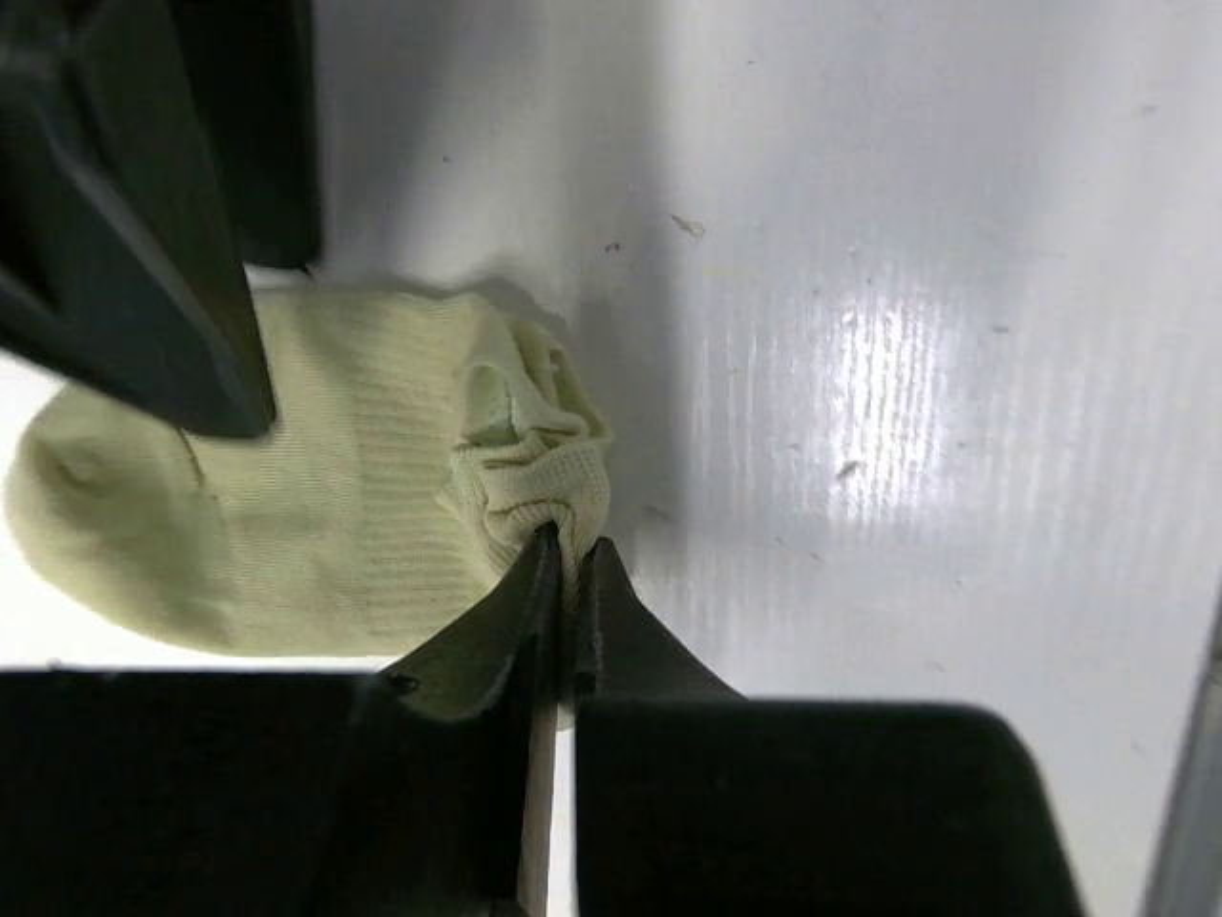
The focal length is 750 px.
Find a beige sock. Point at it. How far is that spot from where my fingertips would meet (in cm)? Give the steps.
Where the fingertips would meet: pixel (578, 552), depth ≈ 14.9 cm
Beige sock: pixel (440, 430), depth ≈ 15.0 cm
Forward = object depth − fingertip depth = 15.0 − 14.9 = 0.1 cm
Right of the fingertips ≈ -2.8 cm
Down from the fingertips ≈ -2.4 cm
Distance = √(forward² + right² + down²) = √(0.1² + (-2.8)² + (-2.4)²) = 3.7 cm
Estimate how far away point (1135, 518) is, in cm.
14.7
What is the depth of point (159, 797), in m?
0.030
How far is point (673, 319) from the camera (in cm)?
14.7
